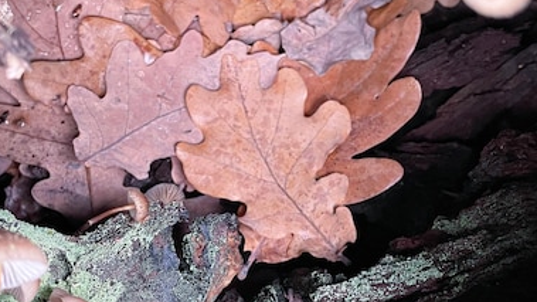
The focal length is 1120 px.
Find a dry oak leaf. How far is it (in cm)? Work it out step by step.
Position in the image: (271, 162)
Endpoints: (223, 58), (330, 260)
Size in pixels = sqrt((330 - 223)^2 + (260 - 58)^2) = 229 px
True size: about 7.4 cm
Depth = focal length * true size / size in pixels = 1120 * 7.4 / 229 = 36.2 cm
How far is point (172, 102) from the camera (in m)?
0.359
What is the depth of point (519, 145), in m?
0.371
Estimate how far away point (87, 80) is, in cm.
36.1
